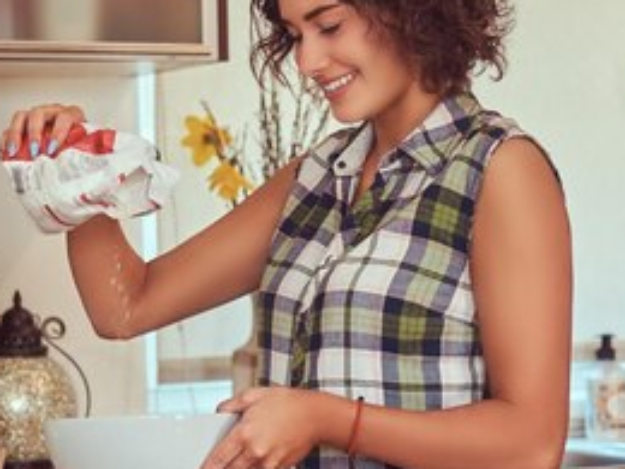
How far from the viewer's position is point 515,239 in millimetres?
2274

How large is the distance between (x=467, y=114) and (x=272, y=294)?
31 centimetres

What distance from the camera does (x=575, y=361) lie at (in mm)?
4202

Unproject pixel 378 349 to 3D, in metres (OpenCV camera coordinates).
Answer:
(0.07, 0.12, 2.33)

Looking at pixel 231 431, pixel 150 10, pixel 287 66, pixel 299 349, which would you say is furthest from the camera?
pixel 287 66

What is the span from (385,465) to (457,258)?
235mm

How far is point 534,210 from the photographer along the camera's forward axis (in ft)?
7.49

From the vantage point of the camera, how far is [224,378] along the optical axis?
3916 millimetres

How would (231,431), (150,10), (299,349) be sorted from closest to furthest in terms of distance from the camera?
1. (231,431)
2. (299,349)
3. (150,10)

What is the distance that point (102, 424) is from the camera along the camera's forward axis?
2189 millimetres

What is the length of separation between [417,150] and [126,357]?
156 centimetres

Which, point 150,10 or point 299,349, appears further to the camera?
point 150,10

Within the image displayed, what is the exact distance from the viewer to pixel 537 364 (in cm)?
224

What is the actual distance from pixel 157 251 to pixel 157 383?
9.3 inches

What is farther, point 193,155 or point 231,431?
point 193,155

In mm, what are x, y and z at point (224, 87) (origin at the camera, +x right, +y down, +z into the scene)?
(-158, -264, 3911)

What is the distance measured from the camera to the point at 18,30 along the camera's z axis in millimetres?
3397

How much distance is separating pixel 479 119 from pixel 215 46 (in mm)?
1204

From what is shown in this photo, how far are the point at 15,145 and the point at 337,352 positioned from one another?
1.35 ft

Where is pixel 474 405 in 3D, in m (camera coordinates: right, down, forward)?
(0.17, 0.18, 2.25)

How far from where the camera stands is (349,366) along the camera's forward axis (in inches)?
91.7

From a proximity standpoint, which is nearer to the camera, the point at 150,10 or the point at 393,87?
the point at 393,87

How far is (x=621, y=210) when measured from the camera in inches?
169
